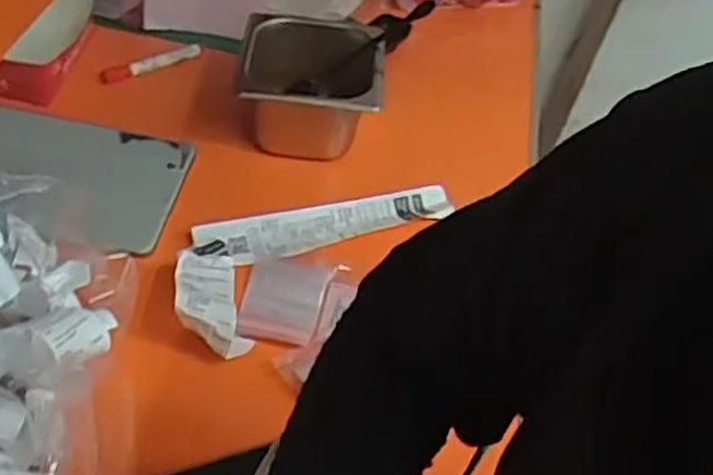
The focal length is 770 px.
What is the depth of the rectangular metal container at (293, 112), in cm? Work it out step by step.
Opposite edges: (234, 86), (384, 86)
True span ≈ 17.8 cm
Span in pixels = 384 - 234 = 150 px
Distance = focal length × true span / span in pixels = 770 × 17.8 / 150 = 91.4 cm
